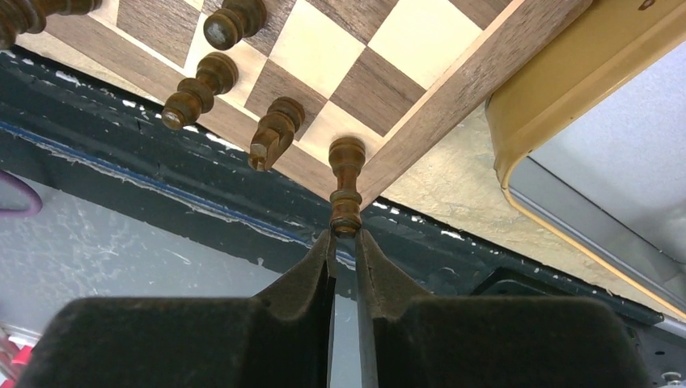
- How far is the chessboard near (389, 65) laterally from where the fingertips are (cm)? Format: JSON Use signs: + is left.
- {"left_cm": -1.8}
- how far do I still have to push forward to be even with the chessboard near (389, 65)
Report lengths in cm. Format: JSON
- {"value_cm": 4.8}
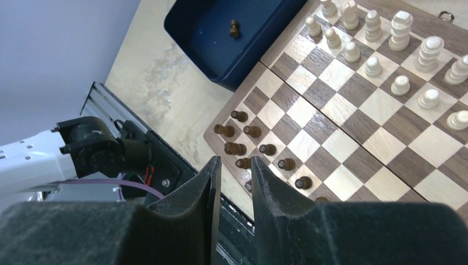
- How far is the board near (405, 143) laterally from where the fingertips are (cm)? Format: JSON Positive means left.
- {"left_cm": -16.9}
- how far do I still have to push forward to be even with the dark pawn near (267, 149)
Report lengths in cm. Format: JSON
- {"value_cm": 9.3}
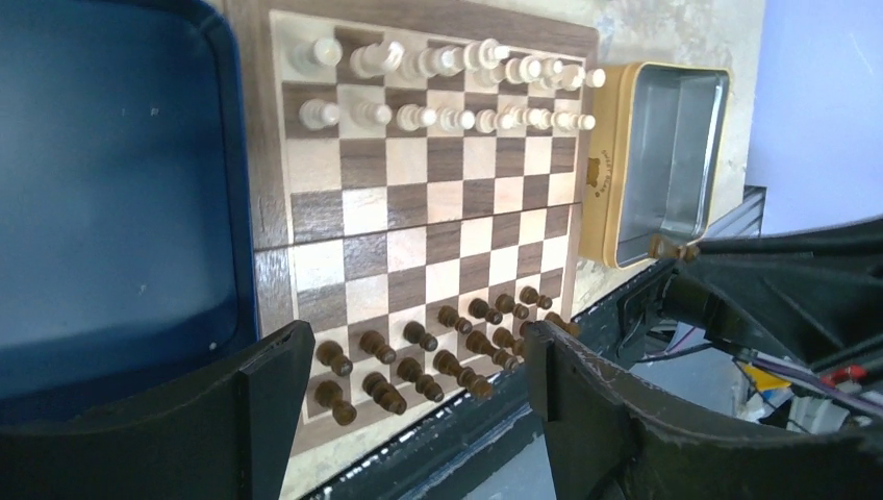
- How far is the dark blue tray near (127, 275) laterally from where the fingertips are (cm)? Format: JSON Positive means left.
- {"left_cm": 15.9}
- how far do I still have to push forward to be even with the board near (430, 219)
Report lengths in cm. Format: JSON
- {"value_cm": 14.5}
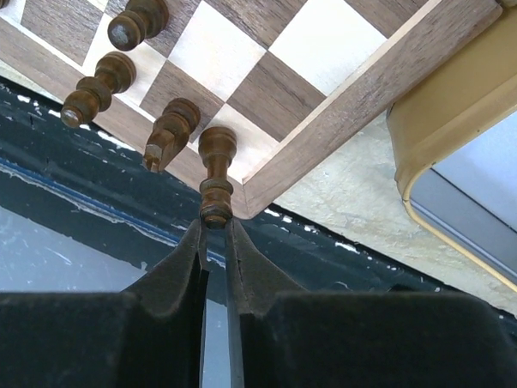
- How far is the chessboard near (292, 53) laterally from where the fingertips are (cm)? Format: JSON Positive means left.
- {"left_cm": -2.9}
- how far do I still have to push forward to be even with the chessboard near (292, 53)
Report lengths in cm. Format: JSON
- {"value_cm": 4.7}
